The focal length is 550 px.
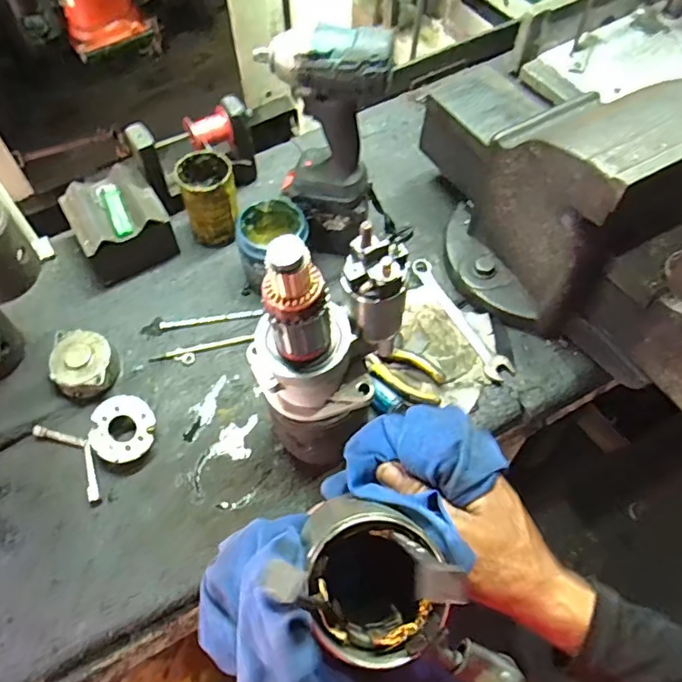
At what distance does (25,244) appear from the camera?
1.870ft

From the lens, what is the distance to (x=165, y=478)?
2.126ft

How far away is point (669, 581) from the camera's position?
4.529 feet

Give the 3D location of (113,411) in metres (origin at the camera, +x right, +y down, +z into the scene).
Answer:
(-0.275, 0.085, 0.639)

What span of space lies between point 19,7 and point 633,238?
0.92 metres

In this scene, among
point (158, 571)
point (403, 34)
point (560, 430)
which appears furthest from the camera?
point (560, 430)

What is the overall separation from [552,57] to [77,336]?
0.93 meters

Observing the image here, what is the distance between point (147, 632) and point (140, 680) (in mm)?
324

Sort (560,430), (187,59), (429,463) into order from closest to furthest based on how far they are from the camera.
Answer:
(429,463), (560,430), (187,59)

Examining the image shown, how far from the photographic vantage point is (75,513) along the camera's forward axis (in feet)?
2.02

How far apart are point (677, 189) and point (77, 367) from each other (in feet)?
2.35

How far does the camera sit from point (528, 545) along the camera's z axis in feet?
1.09

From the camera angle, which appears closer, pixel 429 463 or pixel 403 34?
pixel 429 463

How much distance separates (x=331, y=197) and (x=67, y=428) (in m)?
0.44

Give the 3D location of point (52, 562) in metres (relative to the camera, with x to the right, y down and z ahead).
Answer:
(-0.327, 0.250, 0.587)

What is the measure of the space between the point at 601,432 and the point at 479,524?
4.124 feet

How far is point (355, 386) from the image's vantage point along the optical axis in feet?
1.78

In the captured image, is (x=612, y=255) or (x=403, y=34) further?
(x=403, y=34)

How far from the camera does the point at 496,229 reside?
2.408 feet

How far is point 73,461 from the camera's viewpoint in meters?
0.64

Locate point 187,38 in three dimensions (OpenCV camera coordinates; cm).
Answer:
(-71.4, -139.1, 253.8)

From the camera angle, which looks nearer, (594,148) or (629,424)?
(594,148)

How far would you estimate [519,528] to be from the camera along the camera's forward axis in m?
0.34
